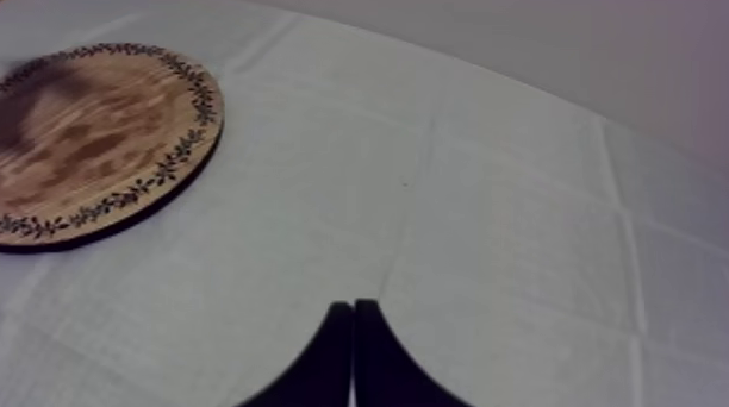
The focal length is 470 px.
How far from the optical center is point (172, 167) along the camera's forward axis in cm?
34.5

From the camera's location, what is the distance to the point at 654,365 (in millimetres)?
311

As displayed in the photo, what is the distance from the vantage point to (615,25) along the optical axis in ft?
1.728

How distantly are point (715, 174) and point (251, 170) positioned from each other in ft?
2.186

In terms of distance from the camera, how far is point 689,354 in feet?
1.067

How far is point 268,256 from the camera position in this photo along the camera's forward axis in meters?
0.318

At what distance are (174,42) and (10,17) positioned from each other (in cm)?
29.0

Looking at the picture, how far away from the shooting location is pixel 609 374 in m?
0.301

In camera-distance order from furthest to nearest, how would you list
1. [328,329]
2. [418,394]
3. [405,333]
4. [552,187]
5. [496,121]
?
[496,121], [552,187], [405,333], [328,329], [418,394]

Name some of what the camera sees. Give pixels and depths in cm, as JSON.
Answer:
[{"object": "bare cloth", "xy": [494, 199], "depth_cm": 41.4}]

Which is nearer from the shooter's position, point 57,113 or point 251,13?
point 57,113

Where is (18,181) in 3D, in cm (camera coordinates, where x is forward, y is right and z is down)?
(30.5, -28.7, -1.9)

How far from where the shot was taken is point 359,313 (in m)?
0.103

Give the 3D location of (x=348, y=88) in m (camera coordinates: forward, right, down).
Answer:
(0.493, -0.018, -0.125)

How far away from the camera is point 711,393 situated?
0.979 ft

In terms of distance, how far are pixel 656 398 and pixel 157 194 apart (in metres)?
0.419

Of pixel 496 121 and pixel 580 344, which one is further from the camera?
pixel 496 121

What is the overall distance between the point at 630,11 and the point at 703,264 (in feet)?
1.128
